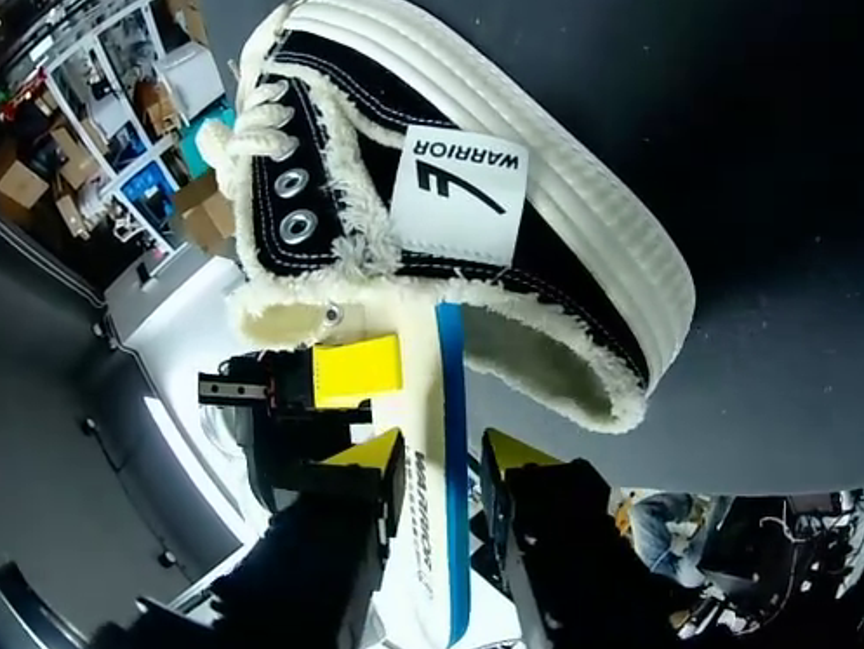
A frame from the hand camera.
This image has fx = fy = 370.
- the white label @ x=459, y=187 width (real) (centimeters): 3.4
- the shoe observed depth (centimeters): 10.3
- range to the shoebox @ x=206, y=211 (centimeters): 162.9
